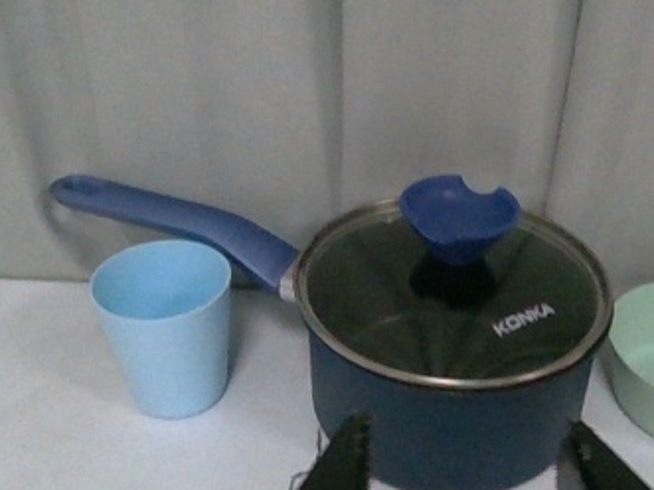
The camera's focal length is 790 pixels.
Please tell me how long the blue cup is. 103mm end to end.
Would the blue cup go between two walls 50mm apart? no
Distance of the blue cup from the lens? I'd say 473mm.
